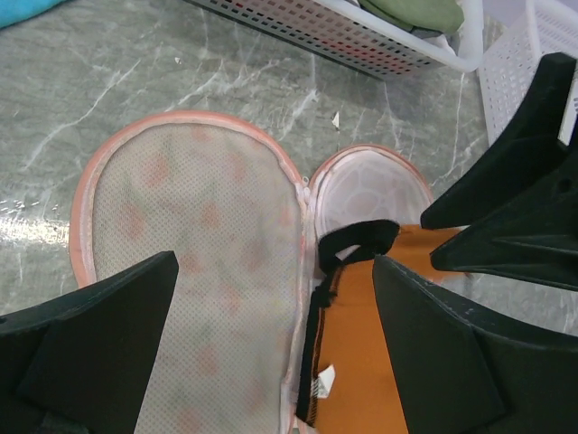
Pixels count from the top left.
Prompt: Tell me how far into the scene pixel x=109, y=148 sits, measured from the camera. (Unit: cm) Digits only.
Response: 28.0

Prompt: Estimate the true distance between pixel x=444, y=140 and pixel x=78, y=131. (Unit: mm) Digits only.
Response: 438

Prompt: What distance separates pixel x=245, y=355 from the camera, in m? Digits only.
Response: 0.300

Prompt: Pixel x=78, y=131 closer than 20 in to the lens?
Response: yes

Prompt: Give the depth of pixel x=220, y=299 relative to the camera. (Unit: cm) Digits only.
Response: 30.1

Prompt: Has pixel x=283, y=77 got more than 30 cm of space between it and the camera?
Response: yes

